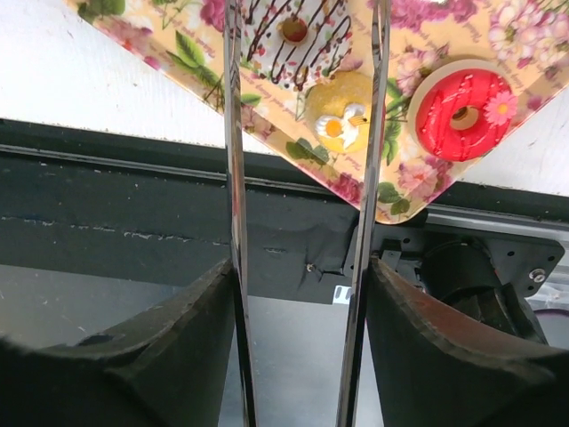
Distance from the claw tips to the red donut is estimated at 16.8 cm.
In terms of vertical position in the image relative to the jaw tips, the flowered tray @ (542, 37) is further up.
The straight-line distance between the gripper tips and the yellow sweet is 13.5 cm.
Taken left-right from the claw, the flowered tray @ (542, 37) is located 15.6 cm to the right.
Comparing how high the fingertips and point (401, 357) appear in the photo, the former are higher.
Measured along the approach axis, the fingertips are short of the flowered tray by 16.5 cm.
